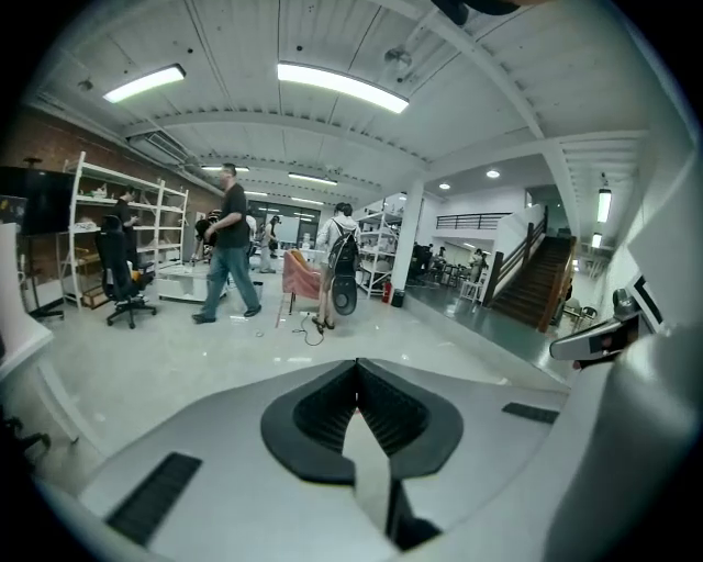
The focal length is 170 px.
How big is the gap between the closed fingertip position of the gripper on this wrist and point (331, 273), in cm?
181.0

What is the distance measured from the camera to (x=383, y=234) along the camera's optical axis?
11.423 feet

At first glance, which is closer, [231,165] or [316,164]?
[231,165]

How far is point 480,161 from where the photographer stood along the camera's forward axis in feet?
5.622

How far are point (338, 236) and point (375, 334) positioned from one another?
4.299 ft

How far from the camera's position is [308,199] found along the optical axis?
4.615 meters

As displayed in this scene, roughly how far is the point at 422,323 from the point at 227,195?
3242mm

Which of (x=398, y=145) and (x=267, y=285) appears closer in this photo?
(x=398, y=145)

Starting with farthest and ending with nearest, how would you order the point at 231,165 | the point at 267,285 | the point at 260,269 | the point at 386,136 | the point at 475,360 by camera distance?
the point at 260,269
the point at 267,285
the point at 386,136
the point at 475,360
the point at 231,165

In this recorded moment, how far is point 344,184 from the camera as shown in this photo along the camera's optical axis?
4534mm

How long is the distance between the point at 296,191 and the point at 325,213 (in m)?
1.120

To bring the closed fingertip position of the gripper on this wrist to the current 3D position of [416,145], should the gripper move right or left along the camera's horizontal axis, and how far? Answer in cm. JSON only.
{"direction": "right", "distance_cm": 104.1}

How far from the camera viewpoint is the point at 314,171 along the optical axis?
12.420 feet

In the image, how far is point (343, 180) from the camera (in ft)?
13.320

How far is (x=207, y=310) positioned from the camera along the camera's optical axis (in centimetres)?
151.1

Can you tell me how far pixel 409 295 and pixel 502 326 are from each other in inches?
70.16

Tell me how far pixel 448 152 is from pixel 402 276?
8.137ft

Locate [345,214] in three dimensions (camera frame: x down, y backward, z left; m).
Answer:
(-0.752, -1.841, 0.089)

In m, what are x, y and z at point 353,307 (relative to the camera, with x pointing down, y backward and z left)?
(0.319, -1.826, 0.000)

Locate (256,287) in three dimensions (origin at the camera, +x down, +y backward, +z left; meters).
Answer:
(0.118, -2.332, 1.482)

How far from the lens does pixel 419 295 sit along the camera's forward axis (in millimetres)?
3322

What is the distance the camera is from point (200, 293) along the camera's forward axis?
179.1 centimetres

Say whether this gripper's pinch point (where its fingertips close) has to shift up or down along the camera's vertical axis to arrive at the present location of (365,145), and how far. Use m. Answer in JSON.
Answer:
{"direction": "up", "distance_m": 2.194}

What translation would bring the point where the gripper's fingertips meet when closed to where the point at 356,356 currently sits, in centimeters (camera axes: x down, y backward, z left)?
(72.2, -146.8, -2.5)

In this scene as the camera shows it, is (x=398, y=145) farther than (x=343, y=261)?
Yes

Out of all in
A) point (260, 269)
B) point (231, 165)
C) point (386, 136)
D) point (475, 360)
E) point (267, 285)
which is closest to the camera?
point (231, 165)

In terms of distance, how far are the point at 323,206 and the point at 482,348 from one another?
16.624 ft
